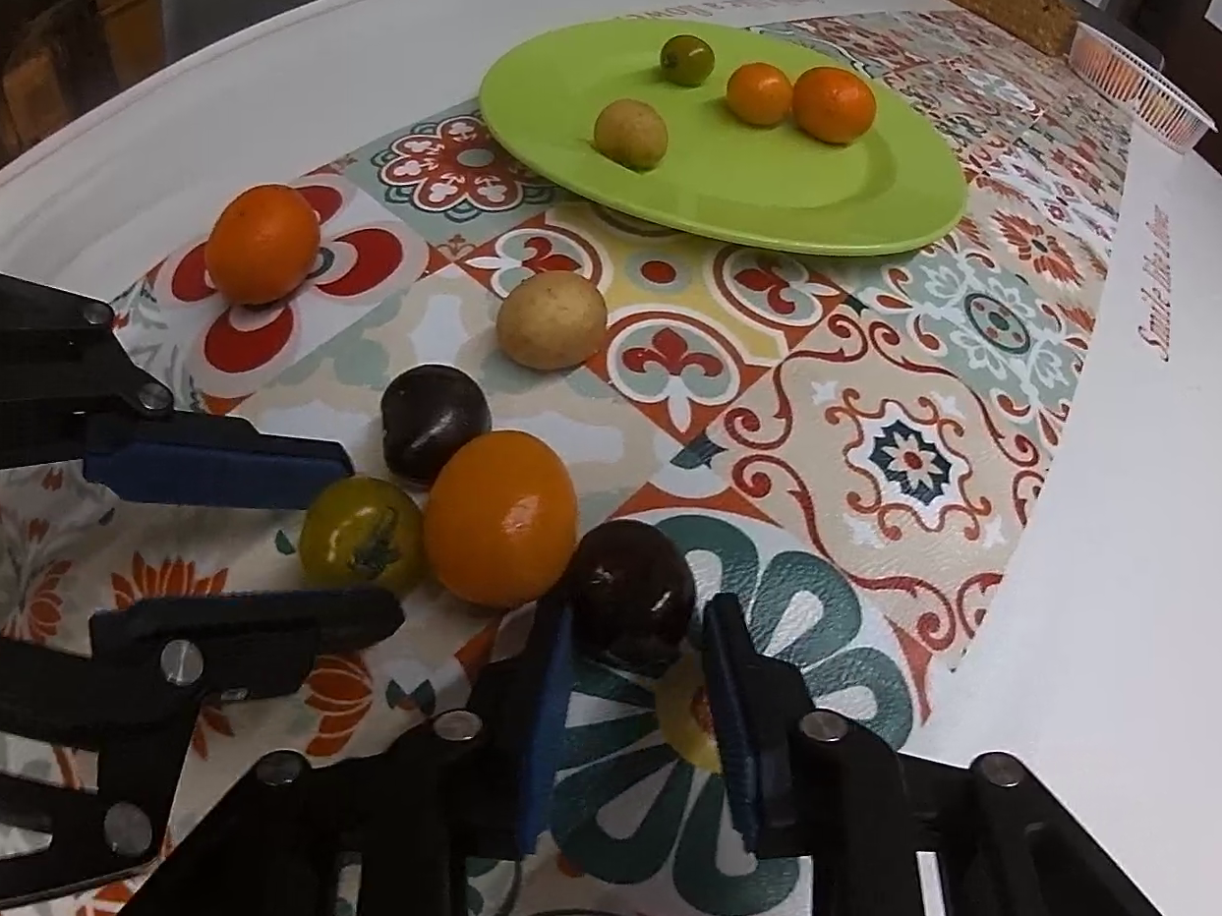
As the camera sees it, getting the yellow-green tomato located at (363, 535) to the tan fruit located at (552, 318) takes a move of 3.4 cm to the right, 5.0 cm up and 3.5 cm forward.
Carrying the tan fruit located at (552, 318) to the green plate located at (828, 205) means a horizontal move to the right in the frame.
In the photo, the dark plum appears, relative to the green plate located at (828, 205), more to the left.
